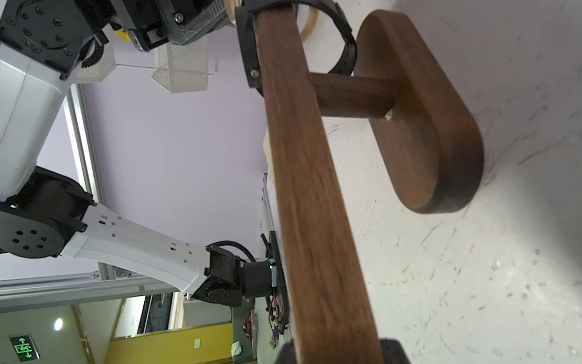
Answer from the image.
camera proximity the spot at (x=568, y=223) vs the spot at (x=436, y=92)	the spot at (x=568, y=223)
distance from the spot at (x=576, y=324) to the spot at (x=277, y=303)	56.1 cm
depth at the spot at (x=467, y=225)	13.3 cm
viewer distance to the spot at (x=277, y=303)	61.1 cm
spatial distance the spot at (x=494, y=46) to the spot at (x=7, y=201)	52.5 cm
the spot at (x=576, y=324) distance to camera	8.7 cm
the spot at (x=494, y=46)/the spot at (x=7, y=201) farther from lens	the spot at (x=7, y=201)
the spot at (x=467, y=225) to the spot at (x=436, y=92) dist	5.8 cm
